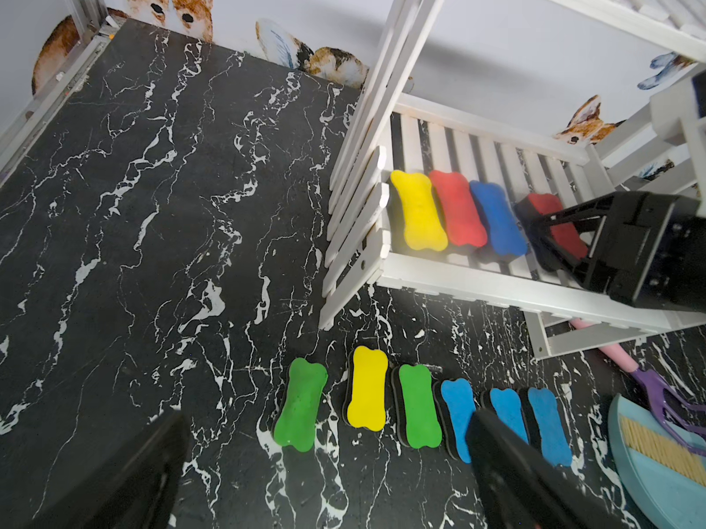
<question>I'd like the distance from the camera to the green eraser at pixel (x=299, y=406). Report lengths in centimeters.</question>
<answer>approximately 27 cm</answer>
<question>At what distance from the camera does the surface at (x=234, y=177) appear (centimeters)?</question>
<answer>approximately 38 cm</answer>
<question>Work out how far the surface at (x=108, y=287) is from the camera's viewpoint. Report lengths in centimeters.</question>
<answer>approximately 28 cm</answer>
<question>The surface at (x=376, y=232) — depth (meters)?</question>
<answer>approximately 0.20 m</answer>
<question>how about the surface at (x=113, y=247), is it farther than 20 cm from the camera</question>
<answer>yes</answer>
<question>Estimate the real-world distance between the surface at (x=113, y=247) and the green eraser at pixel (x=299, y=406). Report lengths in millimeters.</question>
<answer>approximately 248 mm</answer>
